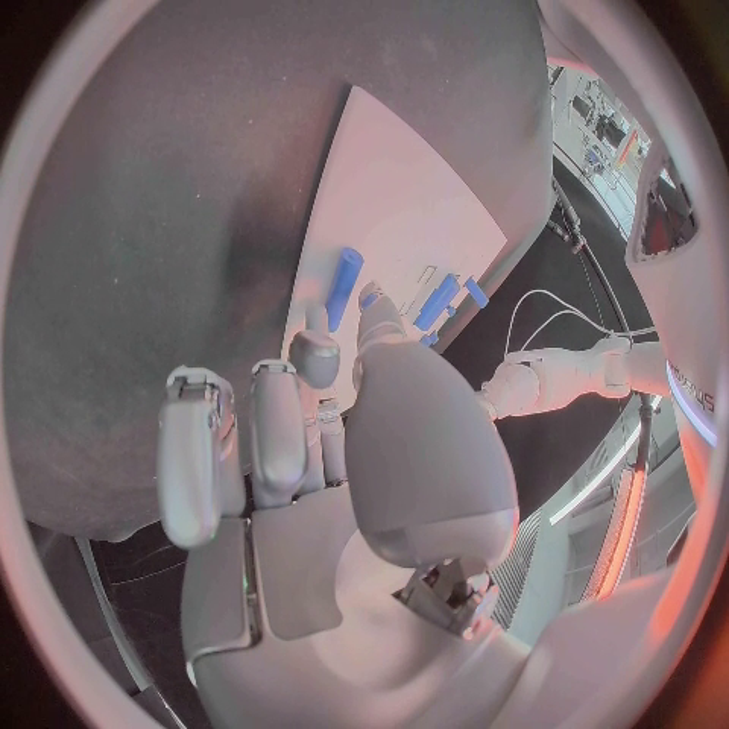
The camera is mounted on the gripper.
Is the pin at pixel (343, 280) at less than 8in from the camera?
Yes

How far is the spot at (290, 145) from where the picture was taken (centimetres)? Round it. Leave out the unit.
6

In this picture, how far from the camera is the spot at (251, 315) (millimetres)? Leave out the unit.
114

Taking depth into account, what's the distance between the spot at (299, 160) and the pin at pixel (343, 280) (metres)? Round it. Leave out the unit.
0.06

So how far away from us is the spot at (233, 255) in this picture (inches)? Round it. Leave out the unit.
3

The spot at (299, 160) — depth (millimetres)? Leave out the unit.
69

